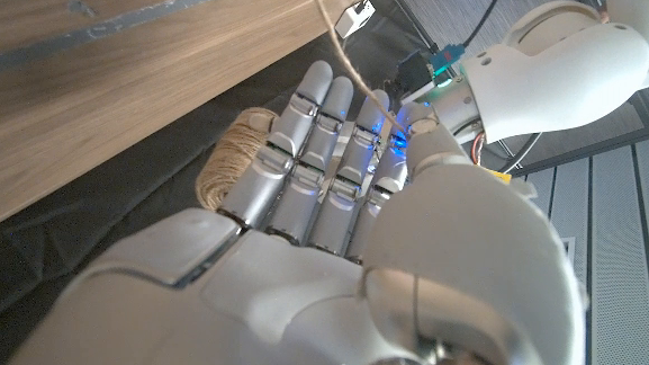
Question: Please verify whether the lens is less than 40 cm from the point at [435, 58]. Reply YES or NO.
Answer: YES

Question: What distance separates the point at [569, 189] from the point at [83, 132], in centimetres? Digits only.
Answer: 239.4

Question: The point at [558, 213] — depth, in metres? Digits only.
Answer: 1.574

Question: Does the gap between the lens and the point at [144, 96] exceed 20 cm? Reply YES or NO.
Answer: YES

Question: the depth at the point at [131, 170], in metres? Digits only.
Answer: 0.477

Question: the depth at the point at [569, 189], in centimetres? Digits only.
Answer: 164.0

